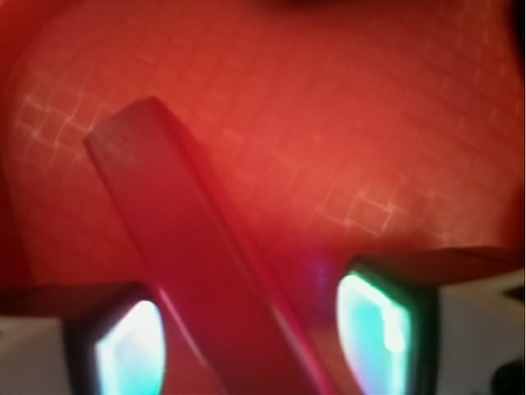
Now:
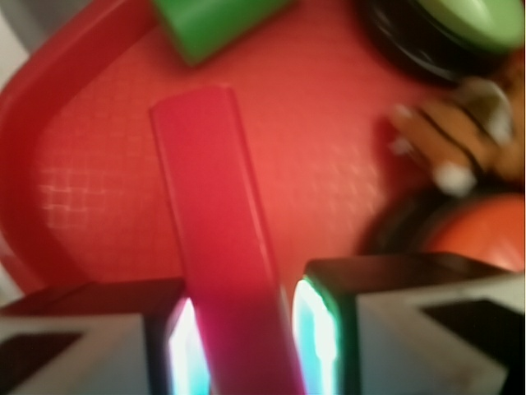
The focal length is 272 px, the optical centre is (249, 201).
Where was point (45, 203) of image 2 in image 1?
[12, 115]
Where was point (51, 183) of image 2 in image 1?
[30, 91]
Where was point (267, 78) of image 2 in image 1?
[396, 64]
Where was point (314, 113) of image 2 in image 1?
[445, 144]
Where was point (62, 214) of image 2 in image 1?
[25, 139]
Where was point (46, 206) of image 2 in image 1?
[11, 120]
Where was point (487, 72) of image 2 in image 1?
out of view
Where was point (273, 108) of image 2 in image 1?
[389, 109]
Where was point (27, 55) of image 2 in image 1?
out of view
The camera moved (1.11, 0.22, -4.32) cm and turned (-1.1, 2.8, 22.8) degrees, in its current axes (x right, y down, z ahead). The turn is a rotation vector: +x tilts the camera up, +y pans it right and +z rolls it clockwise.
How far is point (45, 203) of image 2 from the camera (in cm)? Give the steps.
In image 1: (12, 115)
Lens distortion: too large to triangulate
Depth ≈ 11.2 cm
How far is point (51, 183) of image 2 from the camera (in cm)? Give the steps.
In image 1: (30, 91)
Lens distortion: too large to triangulate
Depth ≈ 11.2 cm
